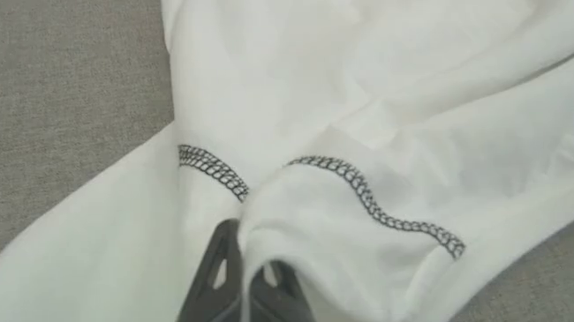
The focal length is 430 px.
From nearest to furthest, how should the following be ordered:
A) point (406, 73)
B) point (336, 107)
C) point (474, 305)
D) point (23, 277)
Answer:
point (23, 277) < point (474, 305) < point (336, 107) < point (406, 73)

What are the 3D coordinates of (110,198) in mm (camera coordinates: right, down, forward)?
(-67, 14, 157)

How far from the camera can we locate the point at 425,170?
169 millimetres

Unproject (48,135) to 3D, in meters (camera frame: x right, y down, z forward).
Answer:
(-0.107, -0.012, 0.184)

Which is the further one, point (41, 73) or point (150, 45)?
point (150, 45)

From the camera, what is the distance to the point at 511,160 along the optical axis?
0.19 m

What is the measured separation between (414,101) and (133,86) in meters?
0.13

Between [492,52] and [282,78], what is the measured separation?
10.5 cm

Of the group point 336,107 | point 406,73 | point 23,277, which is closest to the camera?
point 23,277

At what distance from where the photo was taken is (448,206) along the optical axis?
170 mm

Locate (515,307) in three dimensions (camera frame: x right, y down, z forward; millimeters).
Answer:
(82, 53, 161)

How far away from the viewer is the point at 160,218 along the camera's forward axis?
15.7 cm

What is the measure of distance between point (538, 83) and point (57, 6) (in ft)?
0.85

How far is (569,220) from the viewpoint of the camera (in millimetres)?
179

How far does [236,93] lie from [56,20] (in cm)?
13.9

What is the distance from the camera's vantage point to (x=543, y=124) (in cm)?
19.6

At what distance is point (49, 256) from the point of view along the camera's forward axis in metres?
0.14

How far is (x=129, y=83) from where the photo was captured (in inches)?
8.31

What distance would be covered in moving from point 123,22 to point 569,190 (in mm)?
235

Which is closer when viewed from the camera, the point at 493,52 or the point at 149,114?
the point at 149,114

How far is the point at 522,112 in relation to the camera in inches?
7.64

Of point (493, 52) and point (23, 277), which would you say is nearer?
point (23, 277)

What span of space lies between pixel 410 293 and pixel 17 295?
12.6 cm
